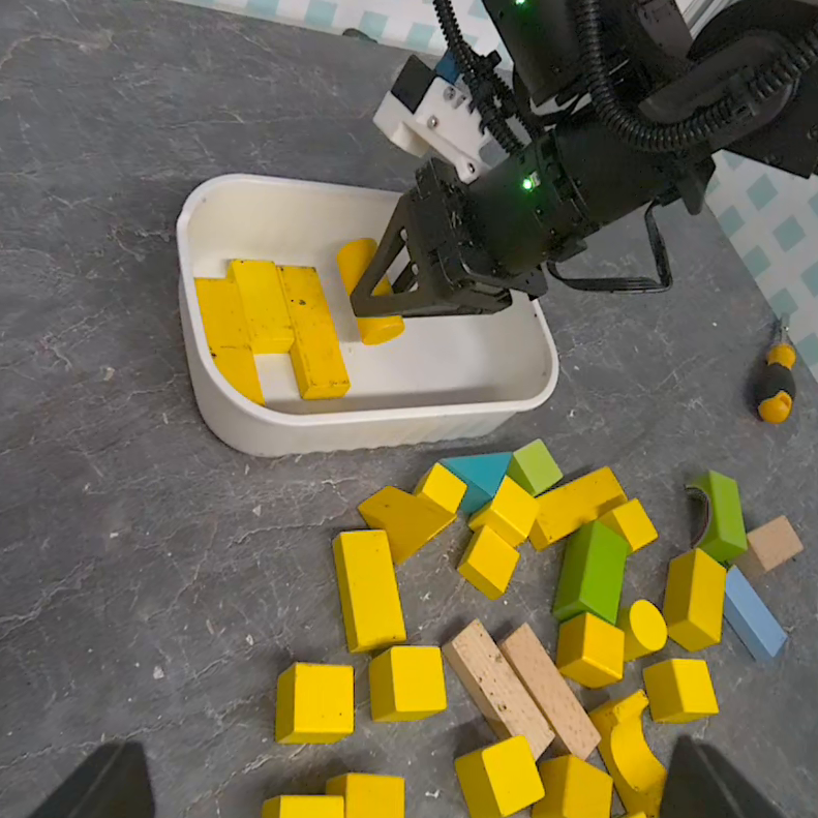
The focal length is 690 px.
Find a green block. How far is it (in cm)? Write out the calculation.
Pixel: (594, 551)
Edge pixels: (585, 611), (601, 523)
Size in pixels = √((601 - 585)² + (611 - 523)²) = 89 px
Real size ≈ 5.9 cm
Depth = focal length · real size / size in pixels = 690 · 5.9 / 89 = 45.7 cm
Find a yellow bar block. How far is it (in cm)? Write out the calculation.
Pixel: (256, 279)
Edge pixels: (249, 261), (271, 352)
Size in pixels = √((271 - 249)² + (352 - 261)²) = 94 px
Real size ≈ 6.3 cm
Depth = focal length · real size / size in pixels = 690 · 6.3 / 94 = 46.2 cm
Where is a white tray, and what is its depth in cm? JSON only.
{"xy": [442, 383], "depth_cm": 50.1}
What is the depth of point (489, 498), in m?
0.44
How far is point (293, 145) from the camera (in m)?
0.56
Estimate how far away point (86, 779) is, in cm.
8.3
